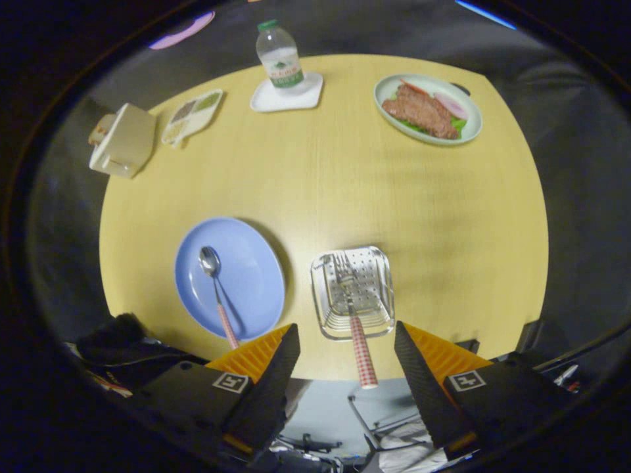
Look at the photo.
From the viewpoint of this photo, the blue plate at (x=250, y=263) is 12.3 in away.
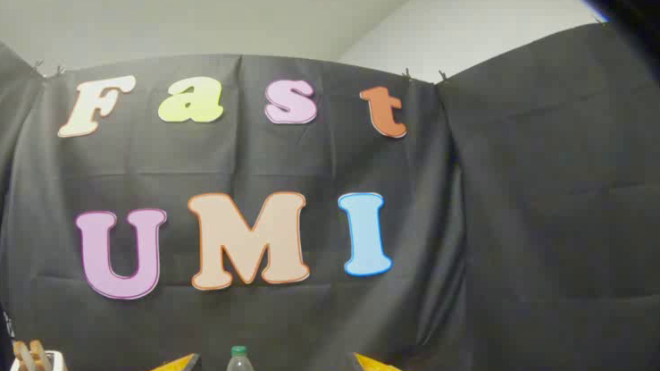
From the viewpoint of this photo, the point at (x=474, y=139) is 38.6 in away.
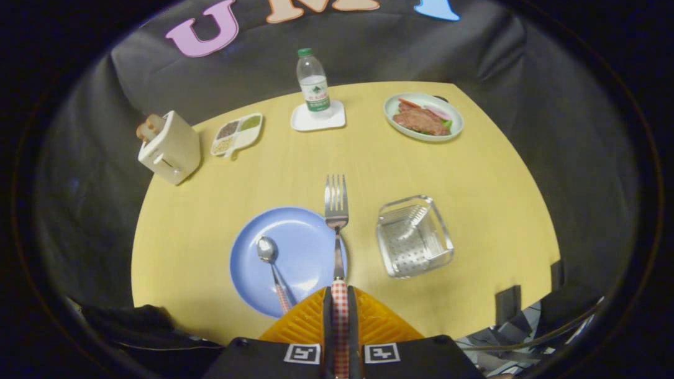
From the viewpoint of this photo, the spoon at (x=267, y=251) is 12.5 in away.
